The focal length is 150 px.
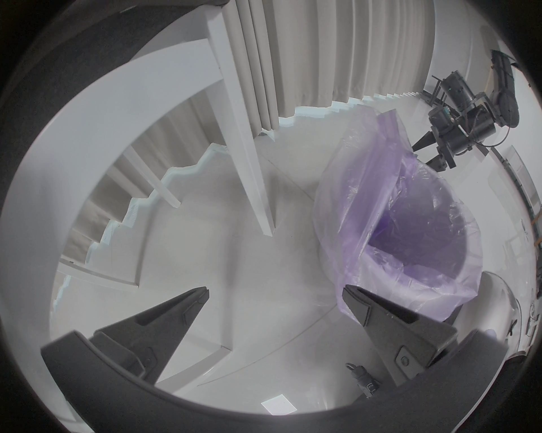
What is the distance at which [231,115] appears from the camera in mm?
127

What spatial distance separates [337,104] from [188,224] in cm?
106.2

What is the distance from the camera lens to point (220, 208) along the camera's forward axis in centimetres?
47.1

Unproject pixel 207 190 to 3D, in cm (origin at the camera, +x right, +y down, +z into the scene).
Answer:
(-23.7, -9.8, 51.6)

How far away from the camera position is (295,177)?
0.50m

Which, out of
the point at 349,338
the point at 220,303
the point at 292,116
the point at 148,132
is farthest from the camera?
the point at 292,116

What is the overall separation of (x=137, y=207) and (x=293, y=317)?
754 millimetres

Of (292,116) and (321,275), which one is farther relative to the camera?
(292,116)

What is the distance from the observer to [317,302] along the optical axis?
306 millimetres

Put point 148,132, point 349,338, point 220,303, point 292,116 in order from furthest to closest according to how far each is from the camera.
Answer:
point 292,116 > point 148,132 > point 220,303 > point 349,338

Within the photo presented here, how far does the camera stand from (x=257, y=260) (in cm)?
37.5

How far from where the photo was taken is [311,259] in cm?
36.0

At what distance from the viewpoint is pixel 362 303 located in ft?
0.21

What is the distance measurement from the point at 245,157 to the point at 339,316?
14.71 inches

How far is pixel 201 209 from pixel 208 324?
0.35m

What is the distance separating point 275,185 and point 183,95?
42.9cm

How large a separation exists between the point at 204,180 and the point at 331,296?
22.98 inches

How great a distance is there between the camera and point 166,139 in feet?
1.43

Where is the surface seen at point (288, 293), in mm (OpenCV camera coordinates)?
(40, 181, 326)

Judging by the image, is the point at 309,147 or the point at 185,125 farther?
the point at 309,147

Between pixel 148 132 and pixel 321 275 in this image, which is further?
pixel 148 132

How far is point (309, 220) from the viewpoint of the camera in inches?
16.29

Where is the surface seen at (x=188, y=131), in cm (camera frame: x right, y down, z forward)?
(-32.4, -33.7, 48.1)
